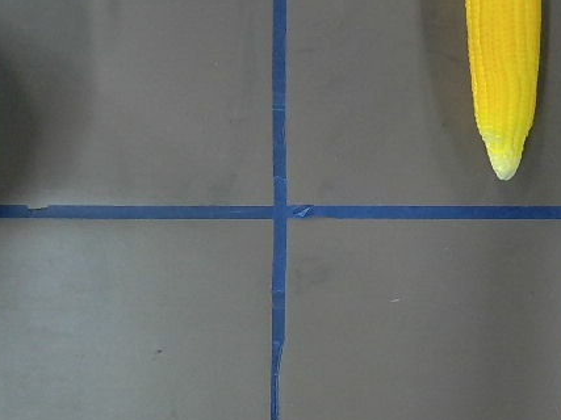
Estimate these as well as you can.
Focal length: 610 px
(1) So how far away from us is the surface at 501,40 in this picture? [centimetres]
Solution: 41.6 centimetres
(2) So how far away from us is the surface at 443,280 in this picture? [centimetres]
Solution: 47.1 centimetres
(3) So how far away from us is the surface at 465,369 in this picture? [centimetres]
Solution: 47.7 centimetres
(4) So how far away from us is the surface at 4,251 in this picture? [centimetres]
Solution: 46.3 centimetres
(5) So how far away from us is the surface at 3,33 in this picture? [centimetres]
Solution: 45.1 centimetres
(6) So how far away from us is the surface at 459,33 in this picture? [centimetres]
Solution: 45.8 centimetres
